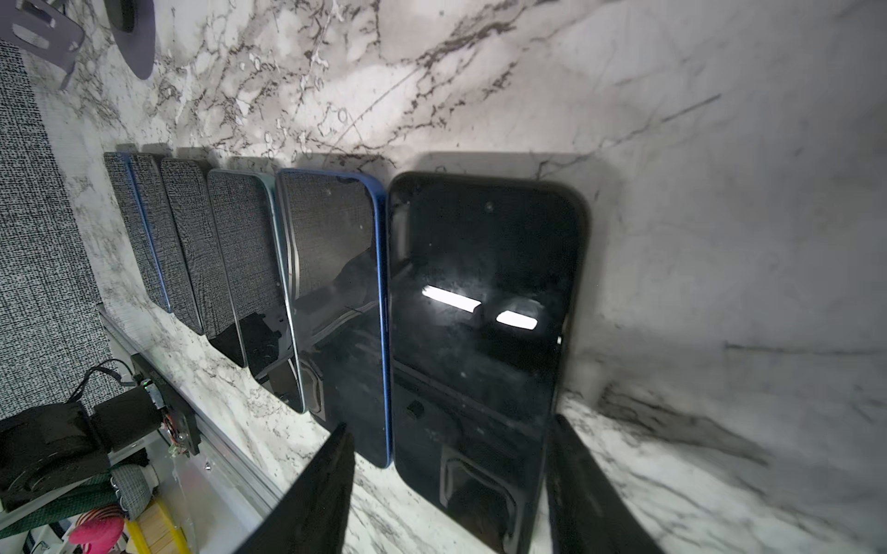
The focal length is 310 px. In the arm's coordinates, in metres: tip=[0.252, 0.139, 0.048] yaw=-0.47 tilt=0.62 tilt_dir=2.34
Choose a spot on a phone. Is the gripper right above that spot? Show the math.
Phone: pixel (485, 239)
Going straight down, the gripper lands at: (472, 386)
Gap right in the image ≈ 0.004 m
Gap up in the image ≈ 0.056 m
Image right, in the arm's axes = (cos(yaw), sin(yaw)) = (cos(-0.47), sin(-0.47)) = (0.892, -0.453)
Image up, in the arm's axes = (-sin(yaw), cos(yaw)) = (0.453, 0.892)
Move = gap right · image right + gap up · image up = 0.004 · (0.892, -0.453) + 0.056 · (0.453, 0.892) = (0.029, 0.048) m
Goal = tip + move = (0.252, 0.139) + (0.029, 0.048) = (0.281, 0.187) m
Length of the move = √(0.029² + 0.048²) = 0.056 m
Lined up (within 0.02 m)? 0.056 ≥ 0.02, so no
